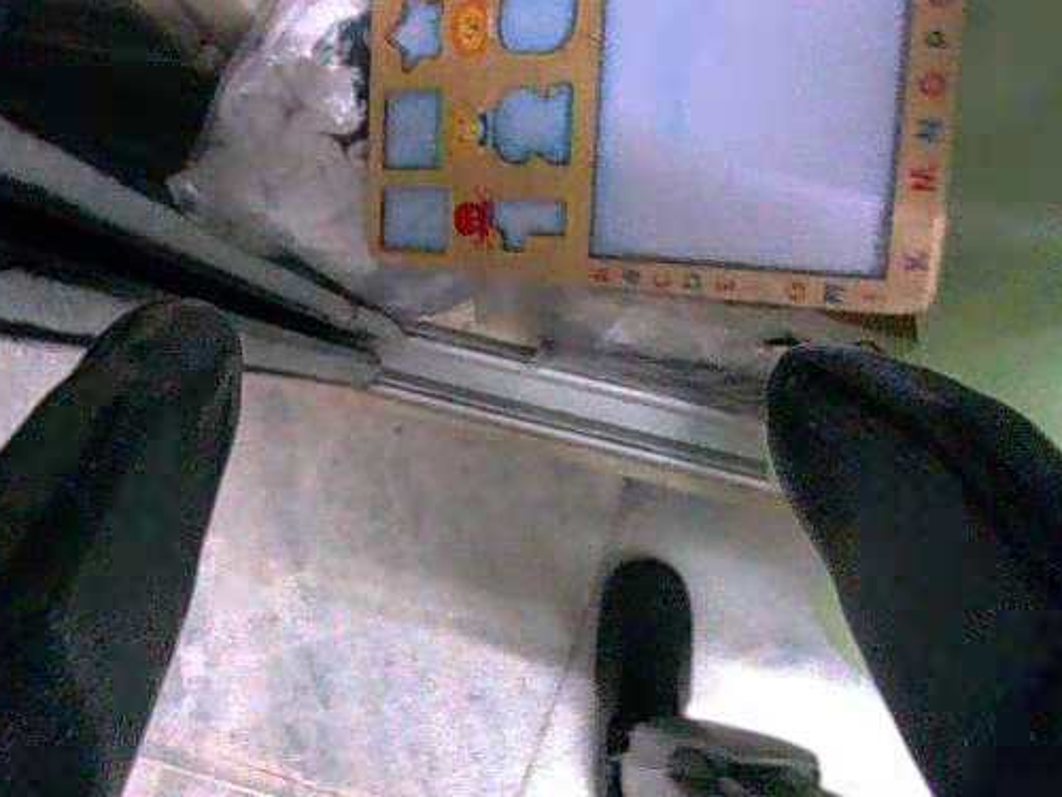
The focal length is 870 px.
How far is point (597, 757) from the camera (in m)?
0.60
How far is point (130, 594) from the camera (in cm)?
7.2
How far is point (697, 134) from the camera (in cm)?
23.5
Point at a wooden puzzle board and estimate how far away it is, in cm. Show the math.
Location: (684, 28)
Endpoints: (370, 35), (958, 57)
Size in pixels = √((958 − 370)² + (57 − 35)²) = 588 px
Actual size ≈ 16.7 cm
Depth = focal length × actual size ÷ size in pixels = 870 × 16.7 ÷ 588 = 24.7 cm
